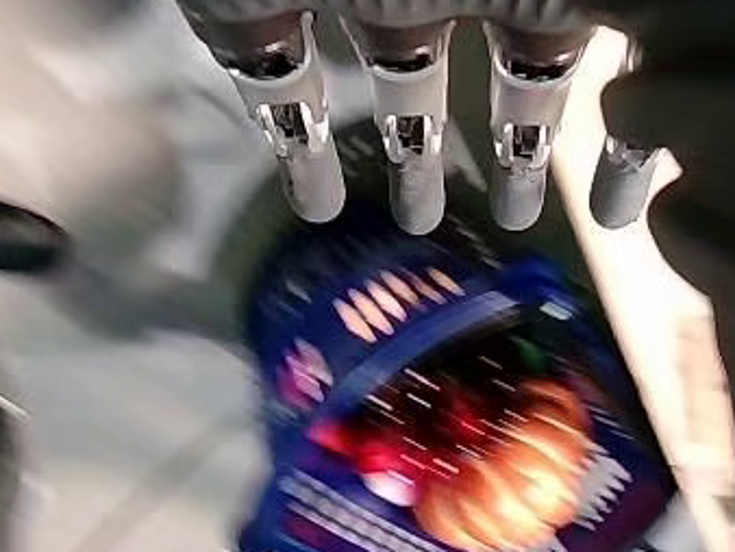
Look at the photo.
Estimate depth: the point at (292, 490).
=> 53.5 cm.
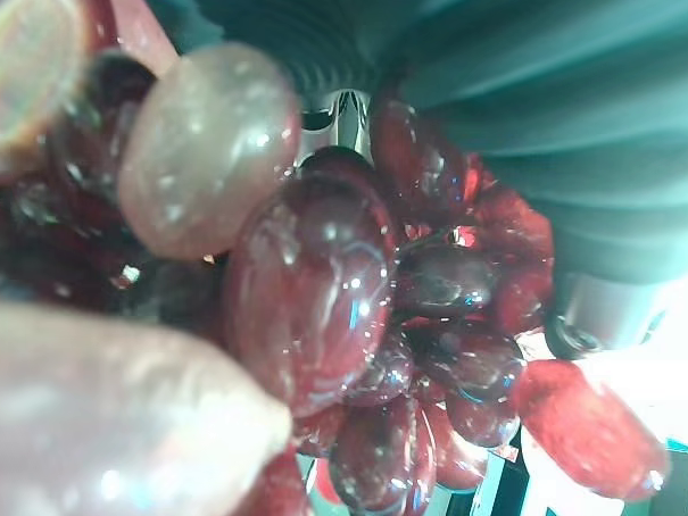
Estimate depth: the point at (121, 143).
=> 6.3 cm.
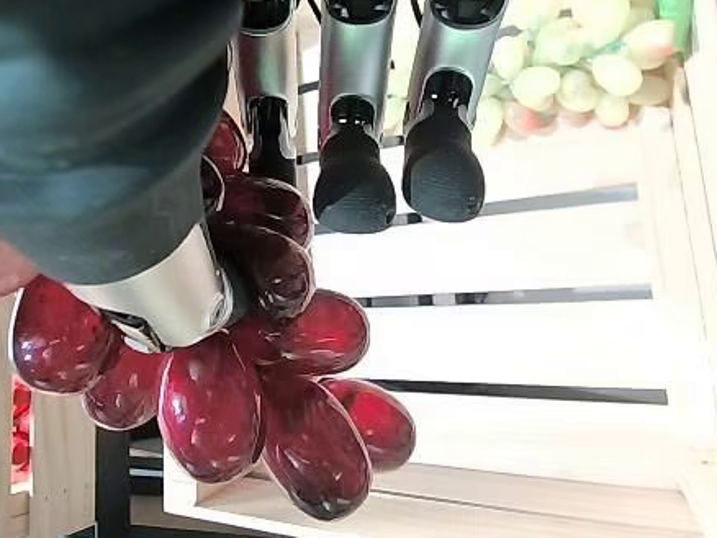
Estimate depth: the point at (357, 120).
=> 14.0 cm.
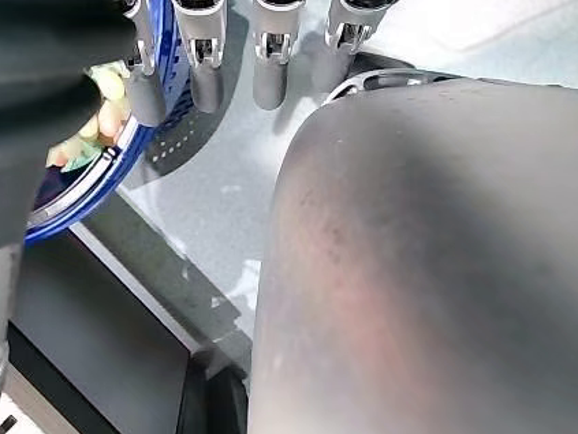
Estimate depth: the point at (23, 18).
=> 4.6 cm.
